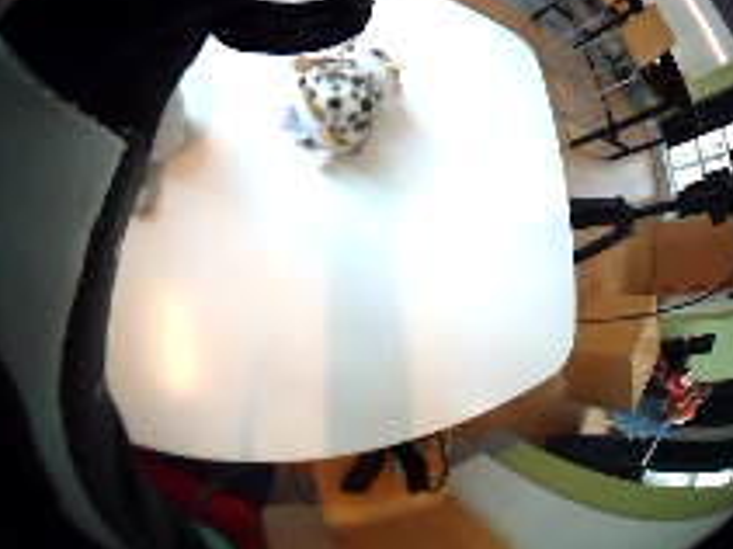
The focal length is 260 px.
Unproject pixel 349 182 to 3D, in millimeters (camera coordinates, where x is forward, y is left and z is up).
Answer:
(291, 21, 106)

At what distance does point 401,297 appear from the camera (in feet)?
1.040

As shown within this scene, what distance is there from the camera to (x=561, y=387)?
158.0cm

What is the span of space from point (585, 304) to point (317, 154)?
204.9 cm

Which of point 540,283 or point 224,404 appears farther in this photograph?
point 540,283

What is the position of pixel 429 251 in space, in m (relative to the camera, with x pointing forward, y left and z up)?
(0.324, -0.078, 0.027)

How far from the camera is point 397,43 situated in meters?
0.291

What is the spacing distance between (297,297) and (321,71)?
232 mm

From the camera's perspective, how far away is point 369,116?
0.225 m

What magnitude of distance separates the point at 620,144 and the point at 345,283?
229.7 centimetres

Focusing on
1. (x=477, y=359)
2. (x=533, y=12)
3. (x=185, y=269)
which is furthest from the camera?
(x=533, y=12)

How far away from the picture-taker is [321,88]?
0.631ft

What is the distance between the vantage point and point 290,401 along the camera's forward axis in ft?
0.942

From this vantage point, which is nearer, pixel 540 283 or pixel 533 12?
pixel 540 283

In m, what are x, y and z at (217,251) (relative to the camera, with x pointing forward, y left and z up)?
(0.259, 0.158, 0.017)

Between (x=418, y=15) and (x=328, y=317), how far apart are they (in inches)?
19.64

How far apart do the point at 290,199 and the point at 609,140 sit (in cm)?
221.7

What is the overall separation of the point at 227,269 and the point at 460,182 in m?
0.311

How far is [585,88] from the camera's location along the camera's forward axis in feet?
4.593

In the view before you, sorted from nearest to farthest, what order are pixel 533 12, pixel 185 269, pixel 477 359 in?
pixel 185 269
pixel 477 359
pixel 533 12

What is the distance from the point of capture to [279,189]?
10.66 inches

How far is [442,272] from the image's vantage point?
0.331 meters
